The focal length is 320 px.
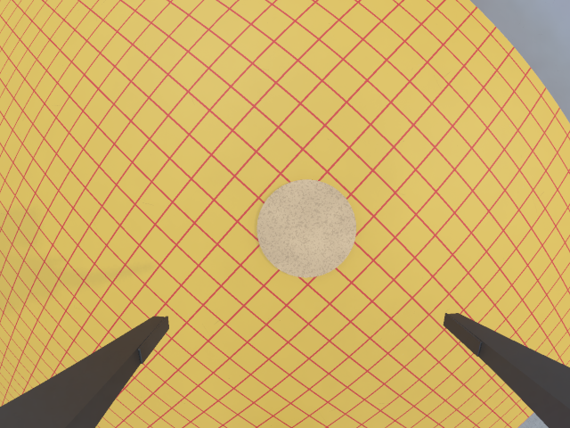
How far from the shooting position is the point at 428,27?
293 millimetres

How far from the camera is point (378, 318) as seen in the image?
33.9cm

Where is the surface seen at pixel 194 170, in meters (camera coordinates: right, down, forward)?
(-0.095, -0.045, 0.327)

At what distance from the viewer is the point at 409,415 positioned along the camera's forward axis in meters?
0.357

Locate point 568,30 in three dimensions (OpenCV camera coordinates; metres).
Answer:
(0.448, -0.286, 0.306)

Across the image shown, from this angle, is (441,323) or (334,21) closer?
(334,21)

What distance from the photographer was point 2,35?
31.1cm

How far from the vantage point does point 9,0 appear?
0.302 metres

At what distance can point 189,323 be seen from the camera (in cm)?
35.1

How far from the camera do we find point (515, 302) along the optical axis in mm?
330

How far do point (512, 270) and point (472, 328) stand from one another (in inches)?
12.91

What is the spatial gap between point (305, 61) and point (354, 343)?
314 mm

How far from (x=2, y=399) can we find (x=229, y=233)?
2.146ft

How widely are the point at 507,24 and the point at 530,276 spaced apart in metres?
0.444

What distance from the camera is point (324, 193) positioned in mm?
320
